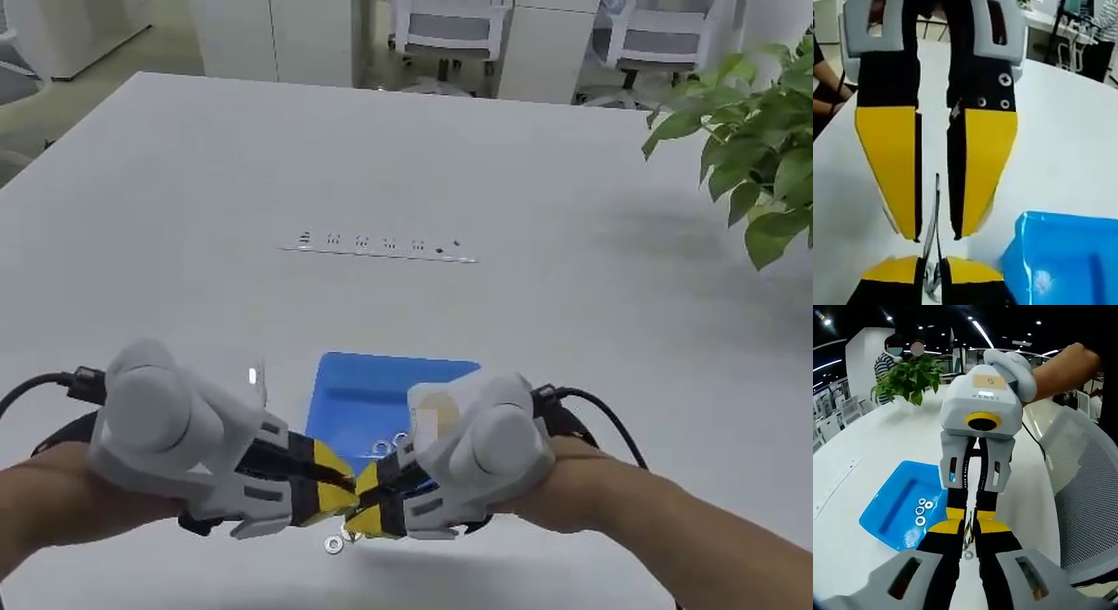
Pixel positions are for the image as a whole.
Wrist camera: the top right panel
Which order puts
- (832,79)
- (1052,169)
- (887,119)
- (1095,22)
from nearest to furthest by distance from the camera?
1. (887,119)
2. (1052,169)
3. (832,79)
4. (1095,22)

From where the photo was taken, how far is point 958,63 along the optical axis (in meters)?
0.087

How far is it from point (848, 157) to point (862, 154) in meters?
0.015

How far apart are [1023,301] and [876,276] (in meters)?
0.088

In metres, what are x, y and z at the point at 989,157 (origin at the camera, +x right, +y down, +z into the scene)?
(0.009, 0.002, 0.084)

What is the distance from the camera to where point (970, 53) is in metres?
0.086

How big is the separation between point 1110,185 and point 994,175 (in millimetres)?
275

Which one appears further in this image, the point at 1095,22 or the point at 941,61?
the point at 1095,22

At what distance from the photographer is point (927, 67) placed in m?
0.441

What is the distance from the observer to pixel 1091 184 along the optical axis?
273 millimetres

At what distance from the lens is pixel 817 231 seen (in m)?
0.161

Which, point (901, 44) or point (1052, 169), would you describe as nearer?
point (901, 44)

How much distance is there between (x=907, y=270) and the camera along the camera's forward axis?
87mm

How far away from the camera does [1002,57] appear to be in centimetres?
8.8

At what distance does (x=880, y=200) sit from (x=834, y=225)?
0.049m

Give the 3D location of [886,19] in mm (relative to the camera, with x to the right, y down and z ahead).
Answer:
(-29, -52, 77)

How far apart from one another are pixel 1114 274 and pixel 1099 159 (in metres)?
0.198

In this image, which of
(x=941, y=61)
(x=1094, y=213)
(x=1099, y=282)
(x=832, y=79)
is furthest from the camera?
(x=832, y=79)

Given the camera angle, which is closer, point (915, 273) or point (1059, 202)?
point (915, 273)

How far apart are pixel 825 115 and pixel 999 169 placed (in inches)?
27.80

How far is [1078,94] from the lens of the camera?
0.499m

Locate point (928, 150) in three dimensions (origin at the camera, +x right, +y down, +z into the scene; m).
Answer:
(-0.041, -0.003, 0.263)

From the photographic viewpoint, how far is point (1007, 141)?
86 mm
